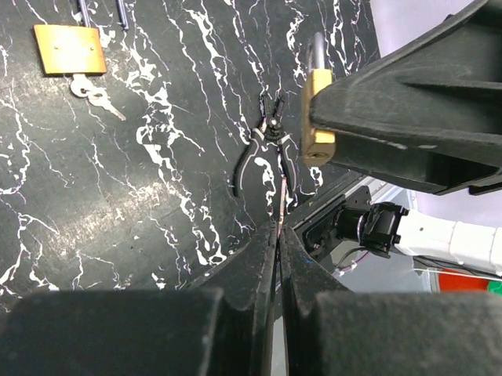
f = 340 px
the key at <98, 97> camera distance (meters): 0.366
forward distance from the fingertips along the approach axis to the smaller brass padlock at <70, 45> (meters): 0.245
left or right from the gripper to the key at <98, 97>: left
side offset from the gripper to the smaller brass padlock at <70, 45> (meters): left by 0.210
